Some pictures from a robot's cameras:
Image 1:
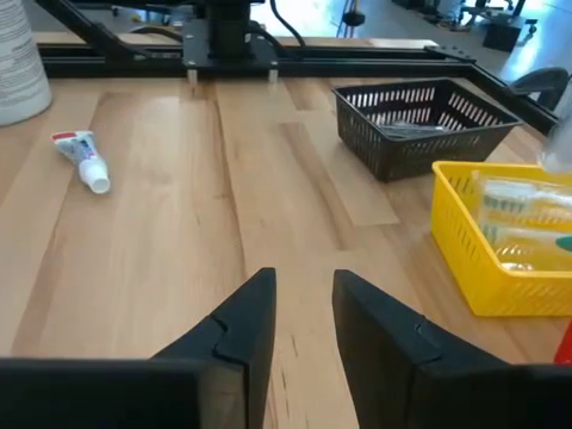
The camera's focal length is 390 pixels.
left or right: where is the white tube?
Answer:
left
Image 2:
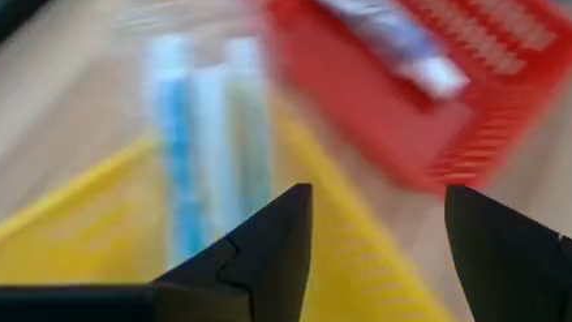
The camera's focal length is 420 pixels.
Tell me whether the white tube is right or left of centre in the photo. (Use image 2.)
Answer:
right
